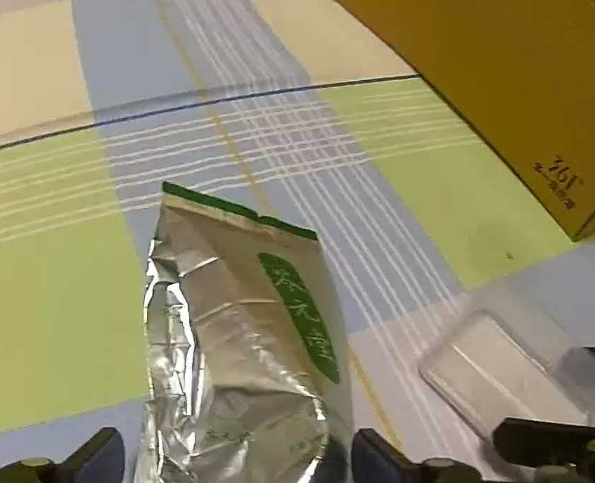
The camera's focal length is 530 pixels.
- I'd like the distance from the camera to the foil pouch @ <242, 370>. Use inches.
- It's 5.0 in away.
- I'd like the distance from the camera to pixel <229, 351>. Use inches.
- It's 5.1 in away.
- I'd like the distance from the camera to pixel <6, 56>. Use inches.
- It's 12.4 in away.
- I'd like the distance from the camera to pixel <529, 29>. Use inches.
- It's 10.9 in away.
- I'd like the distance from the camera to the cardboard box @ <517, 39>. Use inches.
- It's 11.3 in away.
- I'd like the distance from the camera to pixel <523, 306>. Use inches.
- It's 10.2 in away.
